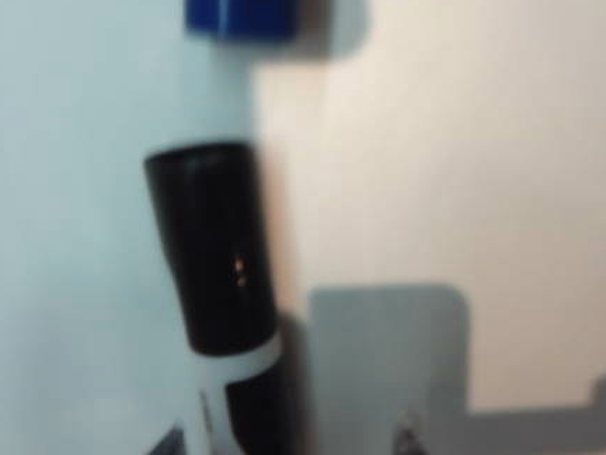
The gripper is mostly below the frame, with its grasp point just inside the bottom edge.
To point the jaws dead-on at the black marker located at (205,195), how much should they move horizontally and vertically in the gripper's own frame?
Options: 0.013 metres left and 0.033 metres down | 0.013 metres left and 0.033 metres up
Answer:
0.013 metres left and 0.033 metres up
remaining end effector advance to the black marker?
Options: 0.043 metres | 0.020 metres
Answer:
0.020 metres
